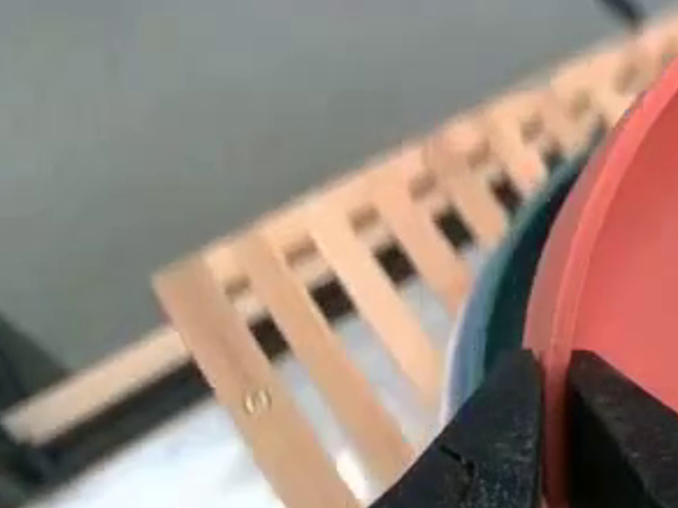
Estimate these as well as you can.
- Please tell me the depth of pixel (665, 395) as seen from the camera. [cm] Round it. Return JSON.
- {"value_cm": 14}
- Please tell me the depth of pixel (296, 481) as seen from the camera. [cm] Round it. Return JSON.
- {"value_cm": 24}
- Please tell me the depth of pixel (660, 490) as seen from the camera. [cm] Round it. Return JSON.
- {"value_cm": 6}
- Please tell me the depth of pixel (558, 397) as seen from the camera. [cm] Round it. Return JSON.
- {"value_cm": 9}
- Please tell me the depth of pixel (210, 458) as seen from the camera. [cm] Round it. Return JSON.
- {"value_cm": 42}
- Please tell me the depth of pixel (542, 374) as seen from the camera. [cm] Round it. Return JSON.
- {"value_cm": 9}
